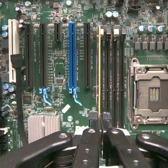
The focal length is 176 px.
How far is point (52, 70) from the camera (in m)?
0.250
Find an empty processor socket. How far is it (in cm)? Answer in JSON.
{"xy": [155, 91], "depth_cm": 24.9}
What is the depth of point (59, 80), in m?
0.249
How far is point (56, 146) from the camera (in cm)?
9.1
